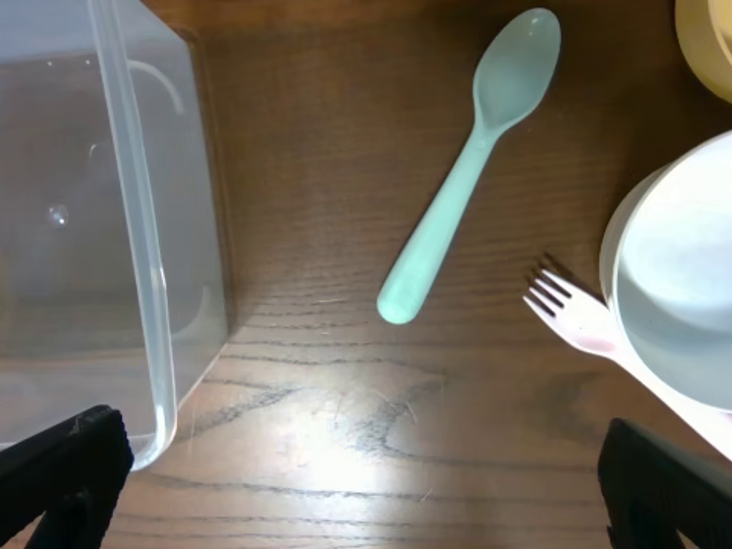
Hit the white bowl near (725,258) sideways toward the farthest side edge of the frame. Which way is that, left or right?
left
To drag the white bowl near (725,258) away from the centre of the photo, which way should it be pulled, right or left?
right
